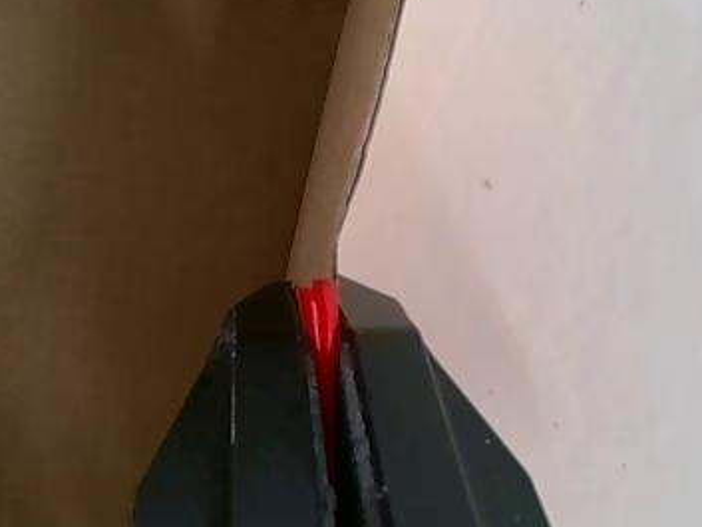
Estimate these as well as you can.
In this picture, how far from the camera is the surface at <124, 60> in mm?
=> 118 mm.
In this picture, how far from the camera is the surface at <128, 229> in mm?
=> 114 mm.
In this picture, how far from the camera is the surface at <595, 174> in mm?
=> 140 mm.
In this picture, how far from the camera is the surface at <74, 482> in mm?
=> 106 mm.
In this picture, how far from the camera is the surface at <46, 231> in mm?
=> 110 mm.
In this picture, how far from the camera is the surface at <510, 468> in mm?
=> 67 mm.
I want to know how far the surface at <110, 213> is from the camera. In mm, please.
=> 114 mm.
